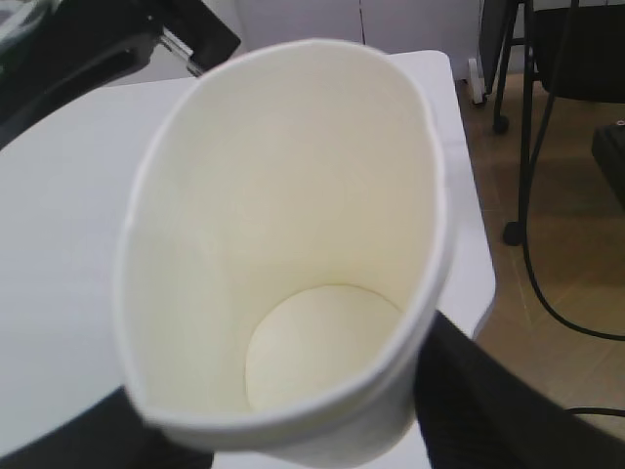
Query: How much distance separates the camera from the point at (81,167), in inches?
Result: 21.7
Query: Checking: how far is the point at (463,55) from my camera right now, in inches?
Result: 84.9
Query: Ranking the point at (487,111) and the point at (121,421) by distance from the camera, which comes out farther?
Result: point at (487,111)
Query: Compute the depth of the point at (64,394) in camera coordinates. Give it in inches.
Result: 12.6
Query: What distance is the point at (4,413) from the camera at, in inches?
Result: 12.5
